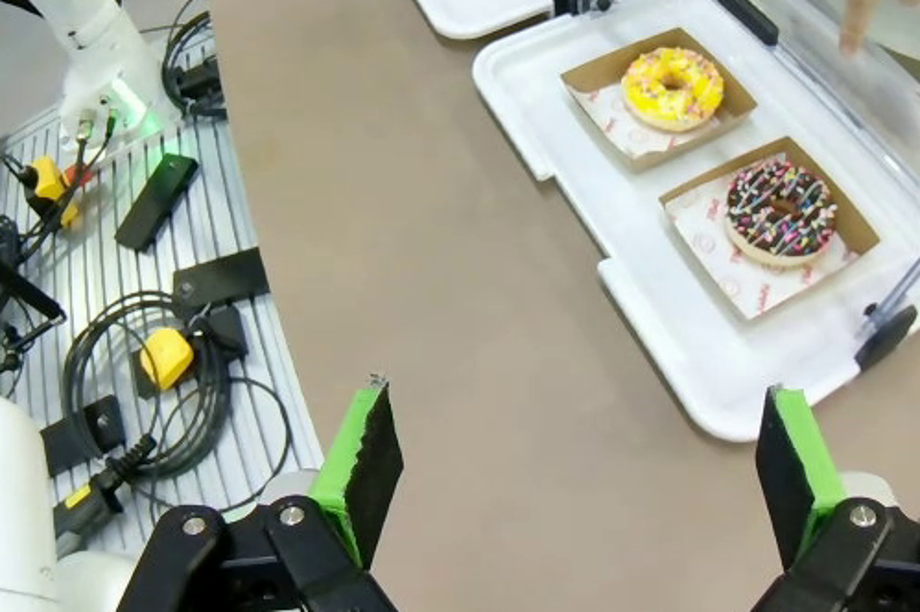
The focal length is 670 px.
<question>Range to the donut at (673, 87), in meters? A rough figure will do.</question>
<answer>about 0.63 m</answer>
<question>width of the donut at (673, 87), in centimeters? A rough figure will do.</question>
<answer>about 9 cm</answer>
